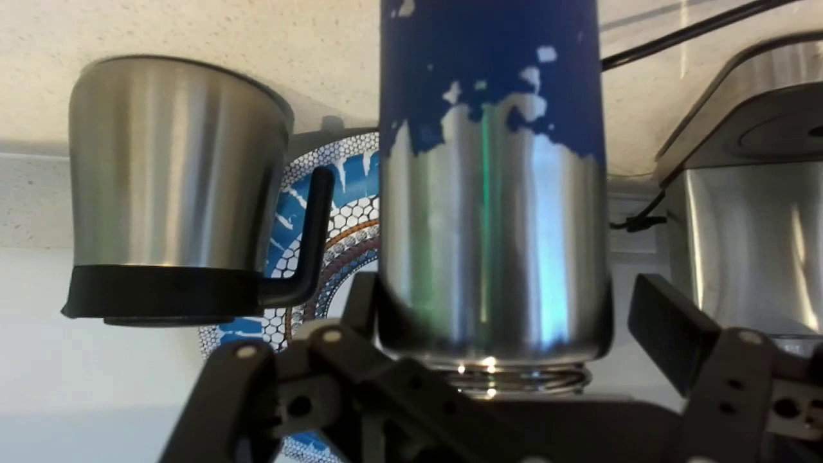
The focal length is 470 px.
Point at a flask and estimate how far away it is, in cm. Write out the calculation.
Location: (492, 211)
Opposite edges: (380, 197), (606, 197)
Apparent size = 606 − 380 = 226 px
Actual size ≈ 6.9 cm
Depth = focal length × actual size / apparent size = 470 × 6.9 / 226 = 14.3 cm
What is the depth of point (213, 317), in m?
0.322
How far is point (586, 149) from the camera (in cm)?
13.8
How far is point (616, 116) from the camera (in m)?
0.416
